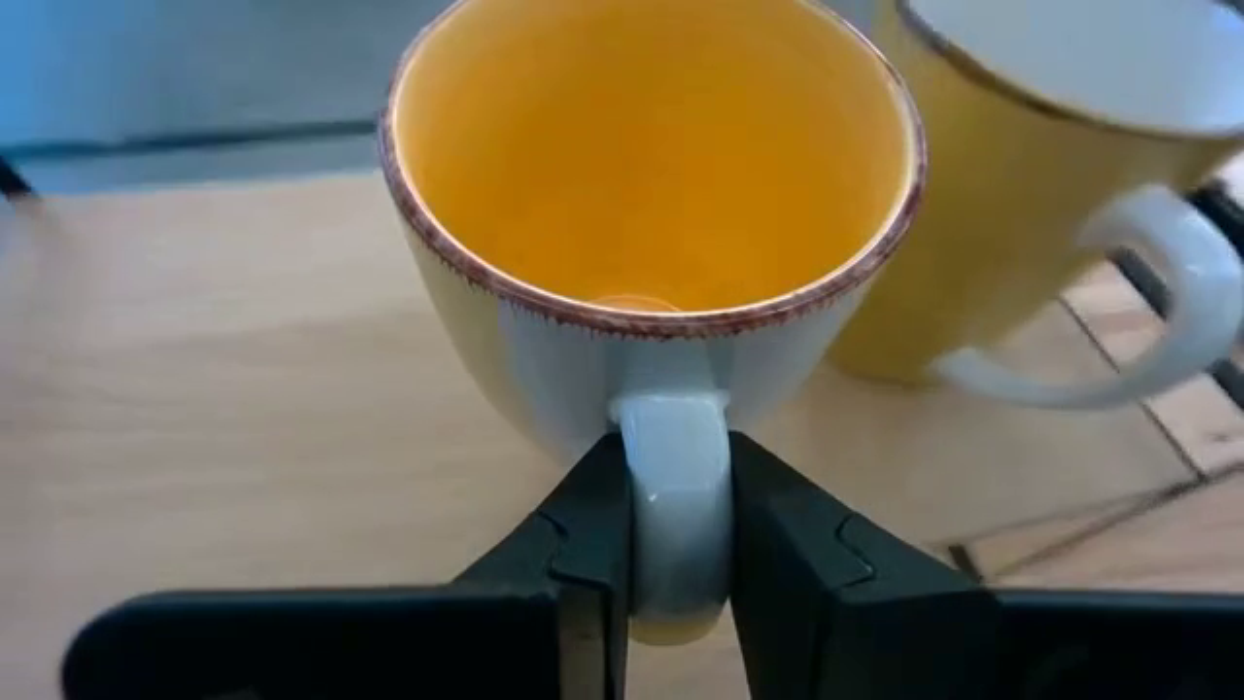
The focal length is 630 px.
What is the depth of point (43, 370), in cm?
20.7
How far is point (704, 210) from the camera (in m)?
0.14
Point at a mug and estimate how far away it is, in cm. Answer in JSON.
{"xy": [1077, 94], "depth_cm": 13.7}
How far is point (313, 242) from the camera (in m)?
0.25
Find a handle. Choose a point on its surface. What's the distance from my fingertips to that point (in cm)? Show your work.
Where the fingertips would meet: at (685, 465), depth ≈ 11.0 cm
Handle: at (671, 424), depth ≈ 8.8 cm
Ahead = object depth − fingertip depth = 8.8 − 11.0 = -2.2 cm
Right of the fingertips ≈ -0.4 cm
Down from the fingertips ≈ -0.9 cm
Straight-line distance = √(ahead² + right² + down²) = √((-2.2)² + (-0.4)² + (-0.9)²) = 2.4 cm
